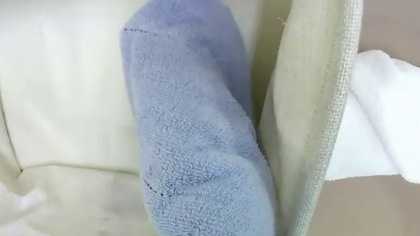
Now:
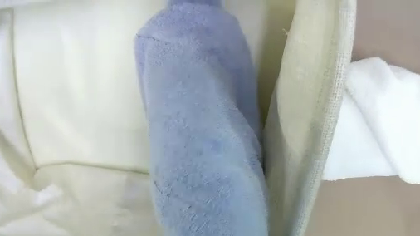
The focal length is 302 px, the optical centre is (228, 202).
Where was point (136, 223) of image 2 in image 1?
[124, 228]
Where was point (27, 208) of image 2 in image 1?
[11, 213]
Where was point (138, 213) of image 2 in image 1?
[125, 216]
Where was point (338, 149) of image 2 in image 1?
[338, 147]
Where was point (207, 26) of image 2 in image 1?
[195, 15]
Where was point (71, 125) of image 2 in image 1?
[55, 124]
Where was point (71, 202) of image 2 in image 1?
[56, 206]
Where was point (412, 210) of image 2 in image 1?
[411, 208]
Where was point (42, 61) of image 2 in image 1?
[23, 57]
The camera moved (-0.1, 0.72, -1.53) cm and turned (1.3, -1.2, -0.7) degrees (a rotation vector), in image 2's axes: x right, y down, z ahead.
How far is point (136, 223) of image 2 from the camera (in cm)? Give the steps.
Match in image 1: (124, 228)
Lens distortion: too large to triangulate
Depth by eye ~ 25.5 cm
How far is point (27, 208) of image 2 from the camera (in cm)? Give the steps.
Match in image 1: (11, 213)
Lens distortion: too large to triangulate
Depth by eye ~ 24.3 cm
